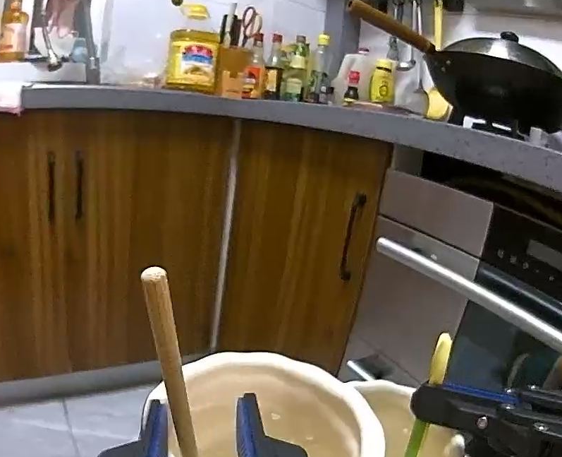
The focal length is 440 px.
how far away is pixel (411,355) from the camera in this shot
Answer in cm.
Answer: 62.8 cm
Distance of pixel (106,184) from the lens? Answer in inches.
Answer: 35.4 in
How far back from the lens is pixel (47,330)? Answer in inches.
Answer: 35.4 in
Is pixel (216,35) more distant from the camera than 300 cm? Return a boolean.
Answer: false
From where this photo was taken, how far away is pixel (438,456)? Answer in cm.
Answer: 19.4 cm
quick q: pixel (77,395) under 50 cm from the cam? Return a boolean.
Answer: false
